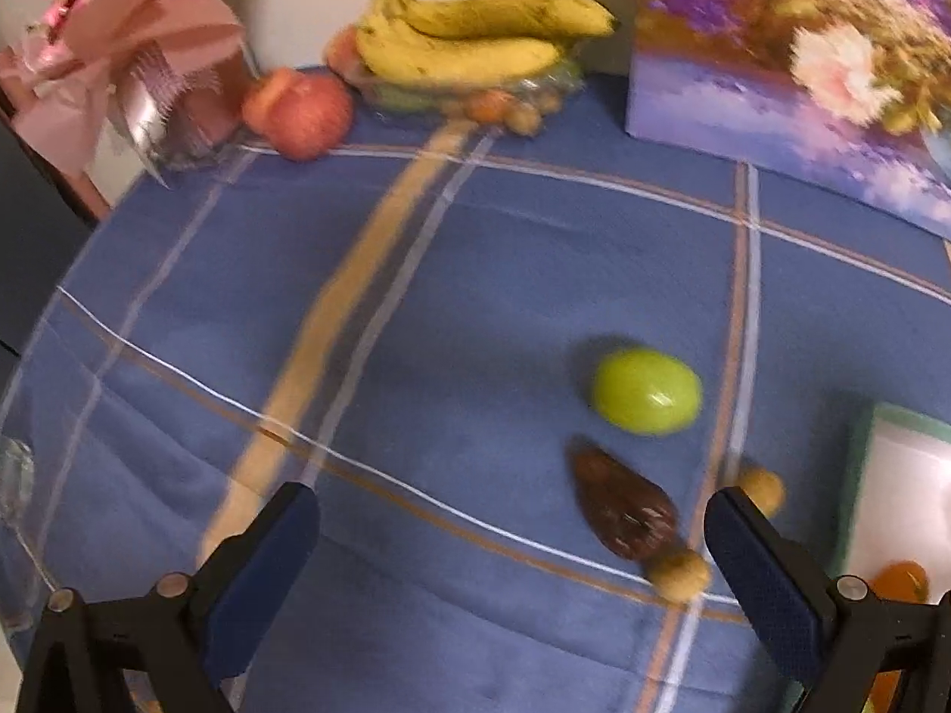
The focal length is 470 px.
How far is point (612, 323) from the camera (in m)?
0.242
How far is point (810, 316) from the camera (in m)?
0.230
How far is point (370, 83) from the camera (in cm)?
31.5
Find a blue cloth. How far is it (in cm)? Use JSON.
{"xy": [460, 642], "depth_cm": 17.6}
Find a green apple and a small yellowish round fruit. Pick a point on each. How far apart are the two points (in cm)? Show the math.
Green apple: pixel (644, 389), depth ≈ 19.4 cm
Small yellowish round fruit: pixel (679, 573), depth ≈ 16.7 cm
Difference in the image plane ≈ 7.6 cm
Depth difference = 19.4 - 16.7 = 2.7 cm
Total distance = √(difference in the image plane² + depth difference²) = √(7.6² + 2.7²) = 8.1 cm
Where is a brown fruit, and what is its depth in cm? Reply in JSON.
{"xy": [628, 512], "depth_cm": 17.5}
